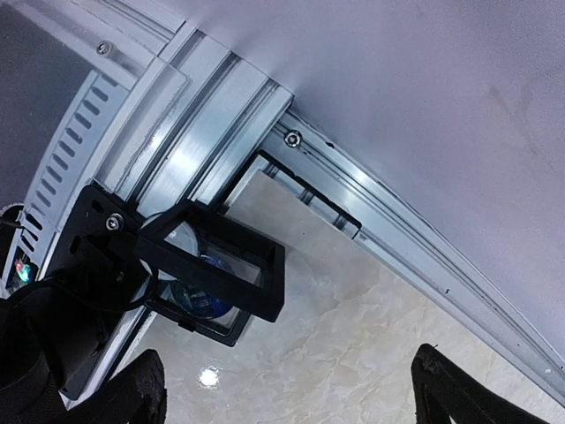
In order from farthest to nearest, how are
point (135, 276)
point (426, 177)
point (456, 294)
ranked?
point (456, 294)
point (135, 276)
point (426, 177)

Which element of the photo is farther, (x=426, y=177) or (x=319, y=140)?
(x=319, y=140)

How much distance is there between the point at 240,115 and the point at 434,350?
163 millimetres

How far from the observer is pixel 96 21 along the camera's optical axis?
0.166m

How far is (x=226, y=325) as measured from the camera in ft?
0.650

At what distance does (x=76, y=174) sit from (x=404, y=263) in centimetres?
26.9

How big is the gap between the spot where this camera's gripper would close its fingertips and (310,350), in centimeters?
12.9

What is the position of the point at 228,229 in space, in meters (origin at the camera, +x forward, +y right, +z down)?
(0.185, -0.033, 0.010)

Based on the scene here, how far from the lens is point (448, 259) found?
0.257 m

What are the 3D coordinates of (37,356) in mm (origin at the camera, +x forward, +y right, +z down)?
(97, -109, 64)

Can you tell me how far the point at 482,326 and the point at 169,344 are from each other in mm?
303

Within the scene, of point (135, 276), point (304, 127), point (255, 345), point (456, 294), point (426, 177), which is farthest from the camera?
point (456, 294)

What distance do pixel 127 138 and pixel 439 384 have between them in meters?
0.207

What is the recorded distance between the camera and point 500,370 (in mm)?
227

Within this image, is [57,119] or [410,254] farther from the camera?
[410,254]

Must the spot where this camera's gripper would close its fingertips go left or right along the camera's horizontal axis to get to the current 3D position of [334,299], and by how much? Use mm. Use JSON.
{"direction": "right", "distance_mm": 33}

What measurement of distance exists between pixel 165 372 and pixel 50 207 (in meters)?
0.154

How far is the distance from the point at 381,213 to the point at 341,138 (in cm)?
7.5

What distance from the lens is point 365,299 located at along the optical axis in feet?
0.679

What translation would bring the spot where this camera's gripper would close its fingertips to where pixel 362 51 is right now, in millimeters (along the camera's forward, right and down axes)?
(2, 26, -106)

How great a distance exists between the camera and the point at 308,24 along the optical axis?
10.2 cm

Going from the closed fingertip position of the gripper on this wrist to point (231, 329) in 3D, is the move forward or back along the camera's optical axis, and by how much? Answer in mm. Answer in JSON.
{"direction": "forward", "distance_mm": 103}

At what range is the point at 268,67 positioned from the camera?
0.548 ft

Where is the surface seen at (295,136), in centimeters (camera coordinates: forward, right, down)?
(23.8, 0.9, -5.9)

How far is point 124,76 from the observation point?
0.176m

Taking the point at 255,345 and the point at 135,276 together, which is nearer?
the point at 135,276

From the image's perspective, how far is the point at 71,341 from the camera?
15.1 centimetres
